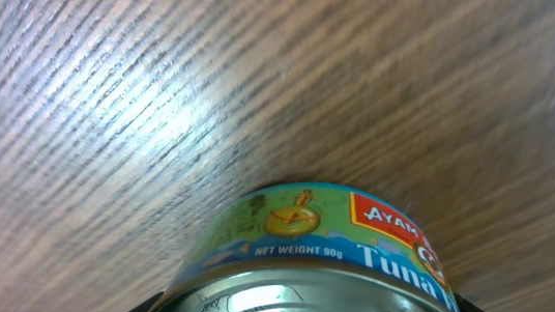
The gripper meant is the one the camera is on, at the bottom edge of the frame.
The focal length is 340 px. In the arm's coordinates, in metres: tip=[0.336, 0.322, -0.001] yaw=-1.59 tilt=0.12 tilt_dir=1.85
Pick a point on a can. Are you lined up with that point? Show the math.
Can: pixel (308, 291)
Where the gripper would land: (311, 285)
Gap right in the picture ≈ 0.003 m
Gap up in the picture ≈ 0.026 m
Picture right, in the arm's axes = (cos(yaw), sin(yaw)) = (cos(-1.59), sin(-1.59)) = (-0.019, -1.000)
Picture up, in the arm's axes = (-sin(yaw), cos(yaw)) = (1.000, -0.019)
Move = gap right · picture right + gap up · picture up = 0.003 · (-0.019, -1.000) + 0.026 · (1.000, -0.019) = (0.026, -0.003) m
Target = tip + move = (0.336, 0.322) + (0.026, -0.003) = (0.362, 0.319) m
Length of the move = √(0.026² + (-0.003)²) = 0.026 m
Lined up (within 0.02 m)? 0.026 ≥ 0.02, so no
